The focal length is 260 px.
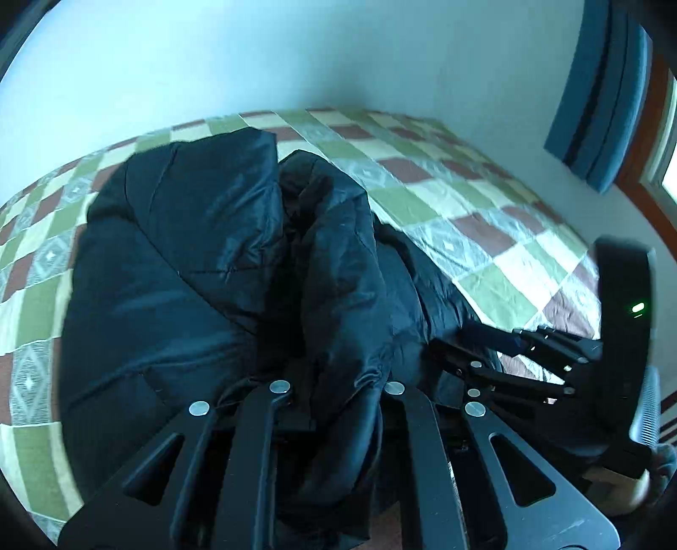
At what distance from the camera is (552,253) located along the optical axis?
0.41 m

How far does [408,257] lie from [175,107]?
75.3 centimetres

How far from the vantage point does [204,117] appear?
0.58 metres

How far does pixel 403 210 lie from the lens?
15.79 inches

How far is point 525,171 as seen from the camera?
0.69 m

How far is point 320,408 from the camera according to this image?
0.246 feet

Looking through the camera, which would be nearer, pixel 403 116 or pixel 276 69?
pixel 276 69

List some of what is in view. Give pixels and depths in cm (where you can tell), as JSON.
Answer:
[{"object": "jacket", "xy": [330, 262]}, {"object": "blue curtain", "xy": [601, 97]}, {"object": "quilt", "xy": [466, 203], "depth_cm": 45.8}]

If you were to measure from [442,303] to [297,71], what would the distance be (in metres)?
0.79

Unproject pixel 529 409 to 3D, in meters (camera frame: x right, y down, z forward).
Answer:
(0.088, 0.063, 0.085)

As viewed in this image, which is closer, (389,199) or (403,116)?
(389,199)

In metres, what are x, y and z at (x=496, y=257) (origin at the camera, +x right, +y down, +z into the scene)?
(0.244, -0.027, 0.354)

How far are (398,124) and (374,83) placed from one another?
19.3 cm

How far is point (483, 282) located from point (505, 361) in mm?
119

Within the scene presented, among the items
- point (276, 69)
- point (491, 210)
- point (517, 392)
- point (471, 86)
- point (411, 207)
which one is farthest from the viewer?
point (471, 86)

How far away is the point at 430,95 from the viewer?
872 millimetres

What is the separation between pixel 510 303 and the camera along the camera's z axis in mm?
291

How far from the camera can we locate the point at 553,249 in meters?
0.42
